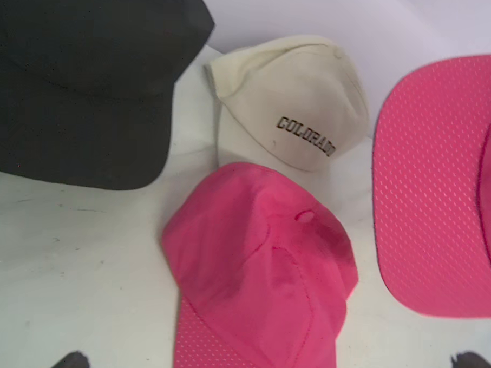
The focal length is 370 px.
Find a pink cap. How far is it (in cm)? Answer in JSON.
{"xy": [257, 249], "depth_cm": 27.7}
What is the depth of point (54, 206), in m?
0.28
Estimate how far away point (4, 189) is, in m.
0.27
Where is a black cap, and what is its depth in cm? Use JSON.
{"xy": [73, 30], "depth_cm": 26.9}
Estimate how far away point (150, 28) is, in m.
0.30
